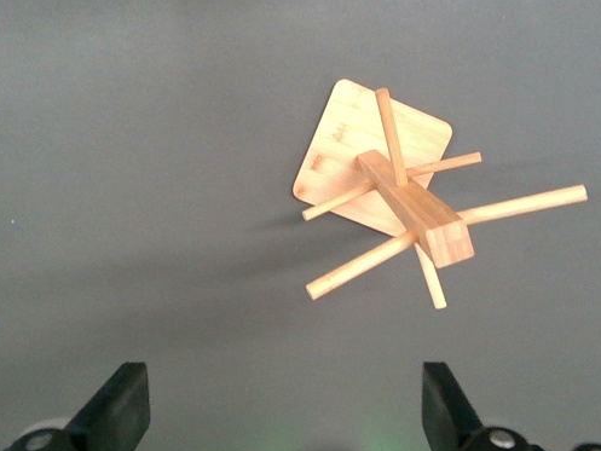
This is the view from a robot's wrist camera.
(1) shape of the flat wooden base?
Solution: Roughly square with rounded corners
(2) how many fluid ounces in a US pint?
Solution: There are 16 US fluid ounces in a US pint.
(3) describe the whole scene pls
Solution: A wooden peg stand is on its side on a grey surface, right of center, with its pegs sticking out in different directions. Two black gripper fingers come in at the bottom left and bottom right, and neither is touching the stand. The rest of the surface is mostly bare, with some soft shadows.
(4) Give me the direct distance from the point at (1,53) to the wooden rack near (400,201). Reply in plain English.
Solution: The distance of the point at (1,53) from the wooden rack near (400,201) is about 52.5 cm.
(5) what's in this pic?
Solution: A light wooden stand with several round pegs and a flat base lies on a plain grey surface, with two dark gripper fingers at the bottom of the frame.
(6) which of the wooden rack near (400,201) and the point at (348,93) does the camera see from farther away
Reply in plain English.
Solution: Between the wooden rack near (400,201) and the point at (348,93), the more distant from the lens is the point at (348,93).
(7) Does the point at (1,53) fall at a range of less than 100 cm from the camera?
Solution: Yep
